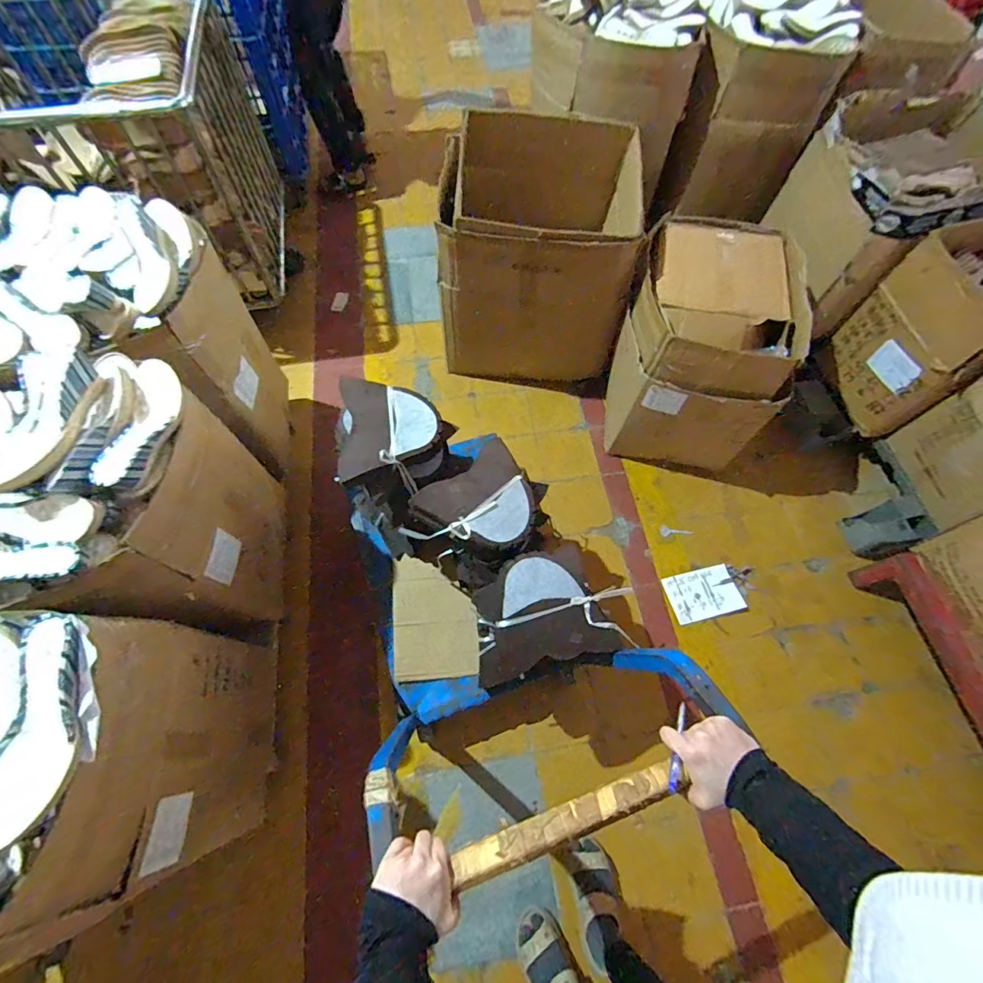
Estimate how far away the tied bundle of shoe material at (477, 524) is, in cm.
102.5
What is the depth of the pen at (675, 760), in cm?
57.5
